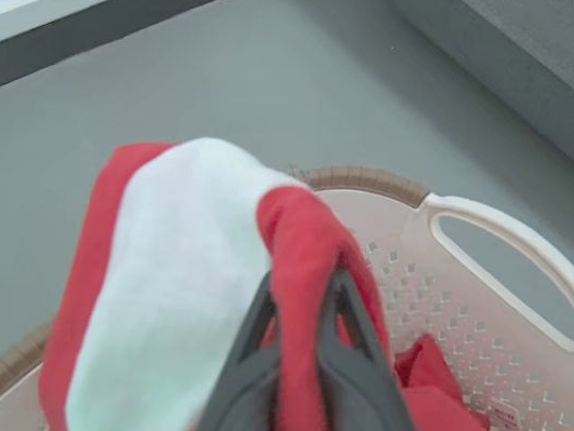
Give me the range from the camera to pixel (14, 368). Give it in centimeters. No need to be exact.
about 19cm
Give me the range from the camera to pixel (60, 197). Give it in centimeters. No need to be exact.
about 40cm
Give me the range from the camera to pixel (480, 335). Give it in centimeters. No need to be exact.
about 26cm
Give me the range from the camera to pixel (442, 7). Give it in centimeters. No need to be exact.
about 42cm
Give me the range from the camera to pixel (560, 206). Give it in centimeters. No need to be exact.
about 45cm
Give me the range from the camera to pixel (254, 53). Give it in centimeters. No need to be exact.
about 52cm
